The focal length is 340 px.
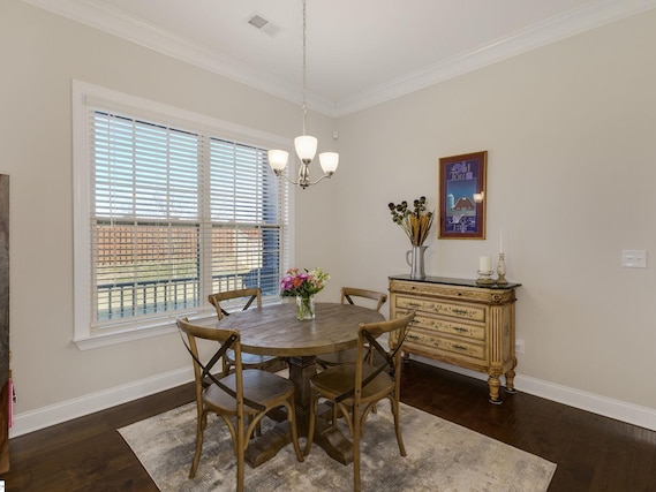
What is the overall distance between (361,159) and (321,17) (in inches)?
70.5

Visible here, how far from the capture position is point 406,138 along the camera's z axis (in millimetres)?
3811

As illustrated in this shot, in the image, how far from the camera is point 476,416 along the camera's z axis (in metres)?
2.57

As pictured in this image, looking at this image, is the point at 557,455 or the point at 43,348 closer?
the point at 557,455

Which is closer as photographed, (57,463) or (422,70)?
(57,463)

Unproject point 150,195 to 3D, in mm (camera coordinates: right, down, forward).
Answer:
(-1530, -440, 2988)

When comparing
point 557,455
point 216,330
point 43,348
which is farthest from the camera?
point 43,348

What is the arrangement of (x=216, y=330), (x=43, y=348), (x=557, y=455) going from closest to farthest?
1. (x=216, y=330)
2. (x=557, y=455)
3. (x=43, y=348)

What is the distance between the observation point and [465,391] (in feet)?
9.87

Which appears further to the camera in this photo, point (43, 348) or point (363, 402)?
point (43, 348)

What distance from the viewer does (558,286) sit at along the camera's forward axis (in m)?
2.79

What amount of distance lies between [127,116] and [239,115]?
107 cm

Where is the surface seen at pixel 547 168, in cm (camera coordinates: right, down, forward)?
(187, -66, 282)

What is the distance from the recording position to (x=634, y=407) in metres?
2.43

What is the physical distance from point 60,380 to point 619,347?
13.8ft

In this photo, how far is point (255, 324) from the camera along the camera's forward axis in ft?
7.53

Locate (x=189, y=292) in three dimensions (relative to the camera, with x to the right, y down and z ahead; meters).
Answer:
(-1.31, 0.44, 3.27)

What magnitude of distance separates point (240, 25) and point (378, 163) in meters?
2.01

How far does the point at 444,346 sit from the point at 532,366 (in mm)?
771

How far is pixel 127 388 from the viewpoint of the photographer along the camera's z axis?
2880mm

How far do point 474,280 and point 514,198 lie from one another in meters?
0.84

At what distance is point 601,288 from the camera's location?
258 cm

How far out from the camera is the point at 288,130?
4.02m
